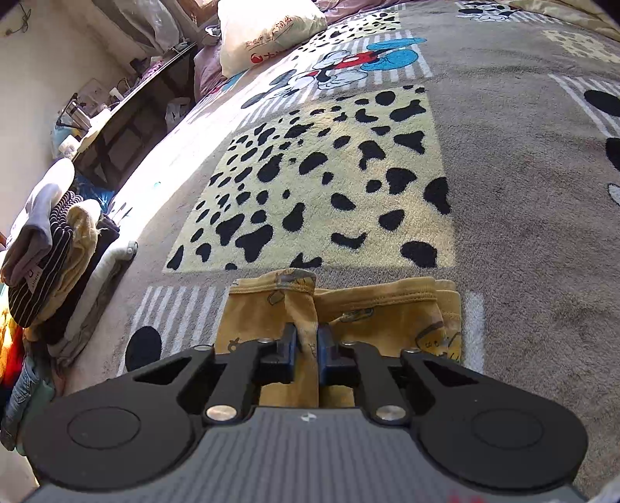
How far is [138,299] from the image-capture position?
1.033 feet

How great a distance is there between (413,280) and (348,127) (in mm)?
216

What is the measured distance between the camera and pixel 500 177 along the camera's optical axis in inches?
6.97

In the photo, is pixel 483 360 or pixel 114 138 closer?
pixel 483 360

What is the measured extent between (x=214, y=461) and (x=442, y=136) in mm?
274

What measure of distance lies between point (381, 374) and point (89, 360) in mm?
428

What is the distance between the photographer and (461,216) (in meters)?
0.178

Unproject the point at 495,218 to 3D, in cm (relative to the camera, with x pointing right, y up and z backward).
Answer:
(12.9, 3.0, -16.5)

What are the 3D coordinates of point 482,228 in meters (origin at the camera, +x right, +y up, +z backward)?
(0.117, 0.022, -0.166)

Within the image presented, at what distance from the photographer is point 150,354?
0.251m

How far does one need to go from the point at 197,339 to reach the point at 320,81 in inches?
16.94

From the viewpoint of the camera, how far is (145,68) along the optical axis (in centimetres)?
134.6

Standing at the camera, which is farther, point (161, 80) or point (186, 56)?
point (161, 80)

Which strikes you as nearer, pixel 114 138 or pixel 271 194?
pixel 271 194

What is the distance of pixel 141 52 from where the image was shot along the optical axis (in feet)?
4.188

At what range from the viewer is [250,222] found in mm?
277

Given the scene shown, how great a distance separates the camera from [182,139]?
0.628m

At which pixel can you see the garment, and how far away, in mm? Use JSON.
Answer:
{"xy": [387, 317], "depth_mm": 152}
